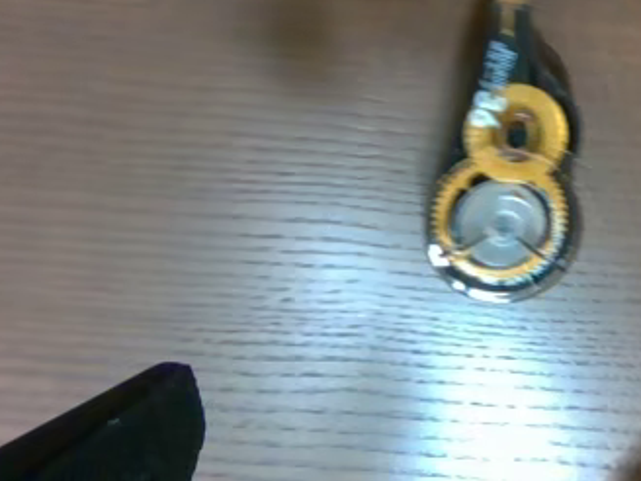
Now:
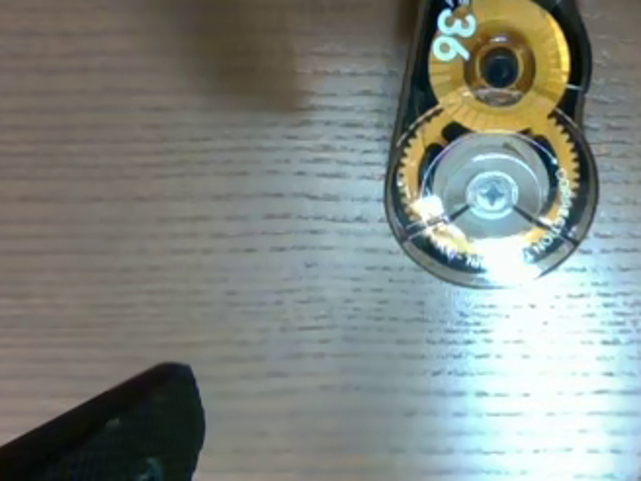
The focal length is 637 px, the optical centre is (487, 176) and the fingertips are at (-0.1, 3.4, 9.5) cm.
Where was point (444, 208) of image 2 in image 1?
[467, 237]
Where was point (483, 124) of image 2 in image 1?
[501, 174]
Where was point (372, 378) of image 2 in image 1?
[385, 383]
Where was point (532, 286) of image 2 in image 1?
[524, 310]
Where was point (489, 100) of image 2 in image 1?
[507, 157]
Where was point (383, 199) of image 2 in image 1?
[420, 229]
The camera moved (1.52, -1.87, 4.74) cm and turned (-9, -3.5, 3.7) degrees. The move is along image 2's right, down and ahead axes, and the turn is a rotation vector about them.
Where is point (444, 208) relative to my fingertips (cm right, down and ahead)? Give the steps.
In image 1: (467, 237)
Lens distortion: small
Corrected for the turn = (467, 237) rotated by (9, 3.5, -3.7) degrees = (507, 137)
Disparity in y = 137 - 208 = -71 px
Pixels from centre = 137 - 176 = -39 px
Depth = (focal length · move down - pixels from centre · move ahead) / disparity = (637 · (-1.87) - (-39) · 4.74) / (-71) = (-1191.19 - (-184.86)) / (-71) = -1006.33 / (-71) = 14.2 cm
Right of the camera = (x - centre x) · depth / focal length = (444 - 487) · 14.2 / 637 = -1.0 cm
Down from the camera = (y - centre y) · depth / focal length = (208 - 176) · 14.2 / 637 = 0.7 cm
Offset = (right, down, depth) - fingertips = (-1.0, 0.7, 14.2) - (-0.1, 3.4, 9.5) = (-0.9, -2.7, 4.7) cm
Between the fingers? no
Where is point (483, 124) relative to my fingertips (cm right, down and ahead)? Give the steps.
In image 1: (501, 174)
Lens distortion: small
Corrected for the turn = (501, 174) rotated by (9, 3.5, -3.7) degrees = (537, 71)
Disparity in x = 537 - 483 = 54 px
Pixels from centre = 537 - 487 = 50 px
Depth = (focal length · move right - pixels from centre · move ahead) / disparity = (637 · 1.52 - 50 · 4.74) / 54 = (968.24 - 237) / 54 = 731.24 / 54 = 13.5 cm
Right of the camera = (x - centre x) · depth / focal length = (483 - 487) · 13.5 / 637 = -0.1 cm
Down from the camera = (y - centre y) · depth / focal length = (124 - 176) · 13.5 / 637 = -1.1 cm
Offset = (right, down, depth) - fingertips = (-0.1, -1.1, 13.5) - (-0.1, 3.4, 9.5) = (0.0, -4.5, 4.0) cm
Between the fingers? no
